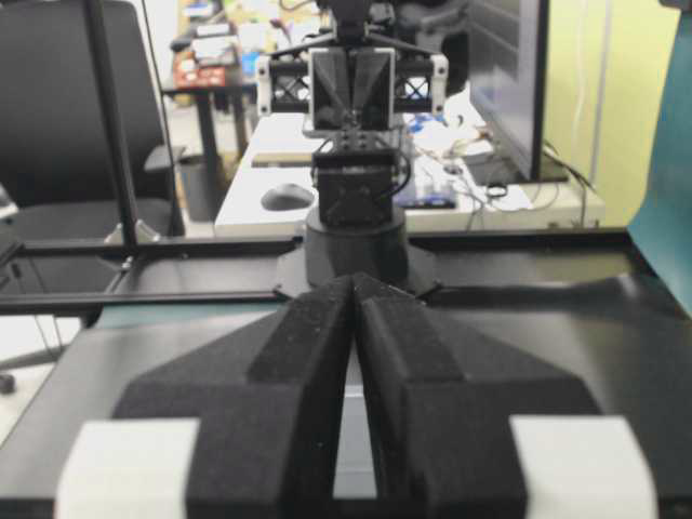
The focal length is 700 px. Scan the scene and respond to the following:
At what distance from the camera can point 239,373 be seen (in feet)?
0.29

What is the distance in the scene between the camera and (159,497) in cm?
7.0

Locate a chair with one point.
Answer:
(48, 119)

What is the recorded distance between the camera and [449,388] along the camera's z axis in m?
0.08

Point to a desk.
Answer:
[269,183]

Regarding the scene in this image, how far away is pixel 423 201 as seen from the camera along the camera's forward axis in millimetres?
1190

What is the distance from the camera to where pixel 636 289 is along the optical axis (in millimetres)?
778

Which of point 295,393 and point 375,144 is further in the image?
point 375,144

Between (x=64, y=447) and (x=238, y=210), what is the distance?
606 mm

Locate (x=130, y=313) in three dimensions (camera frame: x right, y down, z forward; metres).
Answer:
(-0.224, 0.046, 0.746)

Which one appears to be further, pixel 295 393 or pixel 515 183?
pixel 515 183

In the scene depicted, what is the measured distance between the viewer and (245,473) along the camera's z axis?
3.09 inches

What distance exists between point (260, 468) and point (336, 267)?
0.68m

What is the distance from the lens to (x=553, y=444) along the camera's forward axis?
0.253 ft

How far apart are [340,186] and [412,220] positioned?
1.374ft

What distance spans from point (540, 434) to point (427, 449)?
0.01 meters

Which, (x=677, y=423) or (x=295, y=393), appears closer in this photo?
(x=295, y=393)

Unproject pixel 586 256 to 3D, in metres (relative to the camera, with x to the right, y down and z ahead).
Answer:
(0.304, -0.016, 0.873)

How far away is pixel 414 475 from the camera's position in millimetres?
80
